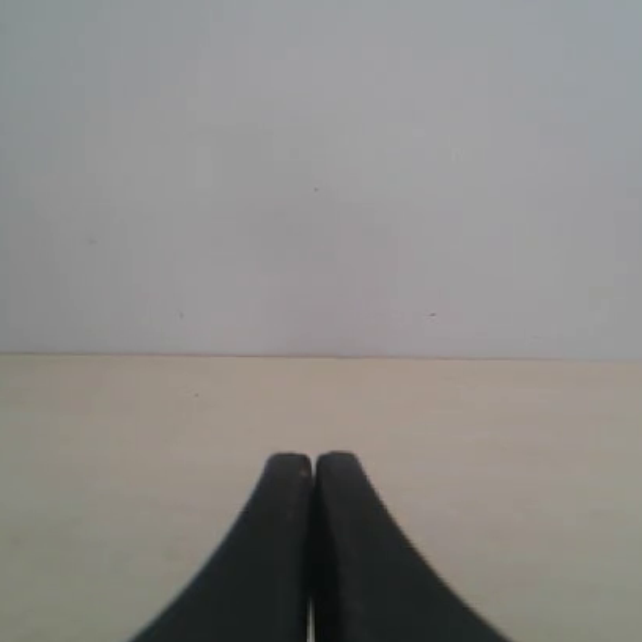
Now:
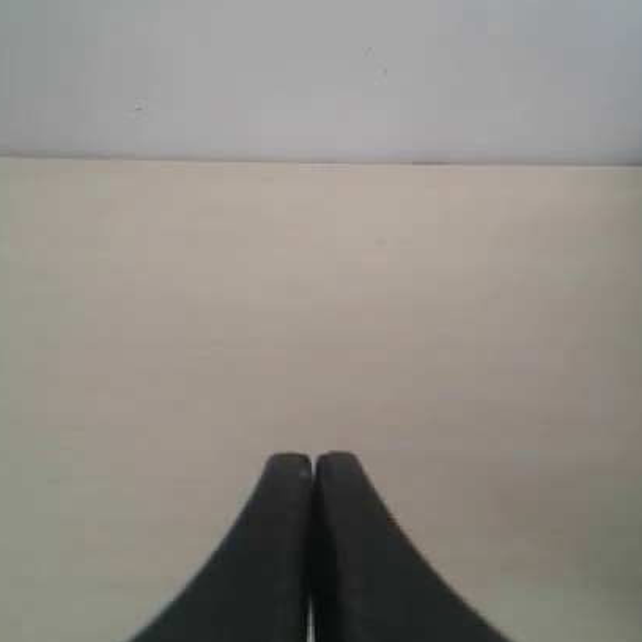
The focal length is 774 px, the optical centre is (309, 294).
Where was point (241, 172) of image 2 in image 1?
[540, 374]
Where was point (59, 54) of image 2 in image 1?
[364, 269]
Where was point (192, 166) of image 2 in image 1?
[488, 367]
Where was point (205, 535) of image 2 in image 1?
out of view
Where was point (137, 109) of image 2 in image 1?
[434, 314]
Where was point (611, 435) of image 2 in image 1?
out of view
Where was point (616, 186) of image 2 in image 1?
out of view
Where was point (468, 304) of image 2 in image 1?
out of view
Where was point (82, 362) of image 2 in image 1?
hidden
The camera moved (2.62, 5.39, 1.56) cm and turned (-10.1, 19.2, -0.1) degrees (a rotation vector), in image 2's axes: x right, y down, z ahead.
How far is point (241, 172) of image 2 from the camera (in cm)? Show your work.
In image 1: (540, 374)
Lens distortion: small
Corrected for the turn = (540, 374) rotated by (10.1, -19.2, 0.1) degrees = (273, 236)
Parallax in y = 236 - 172 = 64 px
Pixels from centre = 236 - 294 = -58 px
Depth = (focal length * move down - pixels from centre * move ahead) / parallax = (774 * 5.39 - (-58) * 1.56) / 64 = (4171.86 - (-90.48)) / 64 = 4262.34 / 64 = 66.6 cm
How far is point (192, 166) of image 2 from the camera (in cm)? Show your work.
In image 1: (488, 367)
Lens distortion: small
Corrected for the turn = (488, 367) rotated by (10.1, -19.2, 0.1) degrees = (224, 229)
Parallax in y = 229 - 166 = 63 px
Pixels from centre = 229 - 294 = -65 px
Depth = (focal length * move down - pixels from centre * move ahead) / parallax = (774 * 5.39 - (-65) * 1.56) / 63 = (4171.86 - (-101.4)) / 63 = 4273.26 / 63 = 67.8 cm
